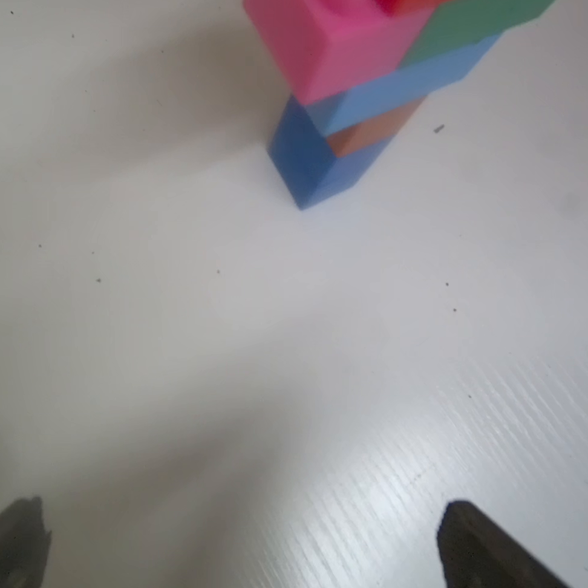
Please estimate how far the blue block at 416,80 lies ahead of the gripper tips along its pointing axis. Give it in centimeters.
Approximately 7 centimeters

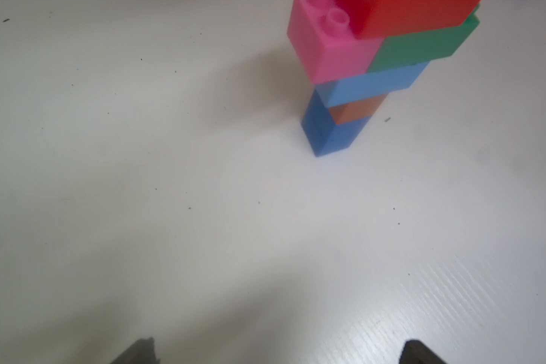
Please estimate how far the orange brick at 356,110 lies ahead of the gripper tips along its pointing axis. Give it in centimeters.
Approximately 11 centimeters

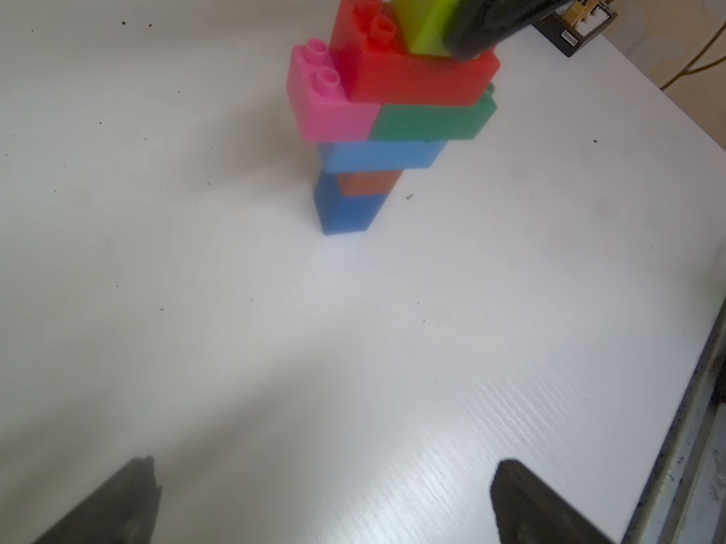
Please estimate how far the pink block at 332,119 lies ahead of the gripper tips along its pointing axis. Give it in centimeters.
Approximately 9 centimeters

